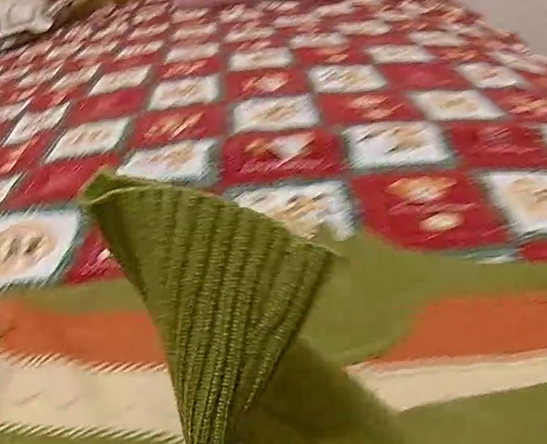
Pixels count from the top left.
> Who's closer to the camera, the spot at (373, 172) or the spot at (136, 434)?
The spot at (136, 434).
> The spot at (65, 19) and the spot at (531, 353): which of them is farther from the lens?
The spot at (65, 19).
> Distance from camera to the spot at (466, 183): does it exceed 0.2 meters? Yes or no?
Yes.
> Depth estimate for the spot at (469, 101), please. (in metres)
Approx. 0.483 meters.
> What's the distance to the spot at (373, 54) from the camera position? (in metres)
Approx. 0.642 meters.
